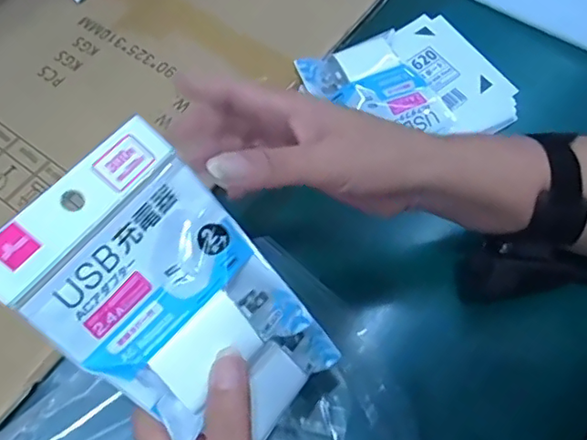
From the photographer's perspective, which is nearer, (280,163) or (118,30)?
(280,163)

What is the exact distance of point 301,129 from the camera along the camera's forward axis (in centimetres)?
29.3

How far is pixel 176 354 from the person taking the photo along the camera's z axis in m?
0.255

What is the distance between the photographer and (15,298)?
228 mm

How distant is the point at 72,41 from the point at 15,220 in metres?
0.326

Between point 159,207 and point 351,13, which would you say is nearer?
point 159,207

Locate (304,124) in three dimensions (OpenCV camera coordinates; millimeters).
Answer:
(7, -52, 293)

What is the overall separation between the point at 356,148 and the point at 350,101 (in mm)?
153

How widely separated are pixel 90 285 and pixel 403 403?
0.203m

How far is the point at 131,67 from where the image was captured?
485mm

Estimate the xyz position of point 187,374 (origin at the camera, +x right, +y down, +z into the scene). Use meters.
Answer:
(-0.047, 0.069, 0.255)

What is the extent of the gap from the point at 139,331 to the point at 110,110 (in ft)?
0.874

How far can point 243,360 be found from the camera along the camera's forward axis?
0.265 m

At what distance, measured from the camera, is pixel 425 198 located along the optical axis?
30.5 centimetres

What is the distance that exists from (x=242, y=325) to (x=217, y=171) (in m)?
0.074

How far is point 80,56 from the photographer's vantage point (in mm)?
496

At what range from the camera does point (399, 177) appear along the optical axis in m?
0.290

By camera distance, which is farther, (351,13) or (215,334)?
(351,13)

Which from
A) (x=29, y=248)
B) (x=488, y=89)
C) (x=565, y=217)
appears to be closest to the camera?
(x=29, y=248)

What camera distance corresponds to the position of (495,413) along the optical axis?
33.8cm

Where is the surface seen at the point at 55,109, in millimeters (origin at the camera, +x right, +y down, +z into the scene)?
(-200, -94, 474)

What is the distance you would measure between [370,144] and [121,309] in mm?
147

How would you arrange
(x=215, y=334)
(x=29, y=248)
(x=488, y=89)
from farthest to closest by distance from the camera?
(x=488, y=89) → (x=215, y=334) → (x=29, y=248)
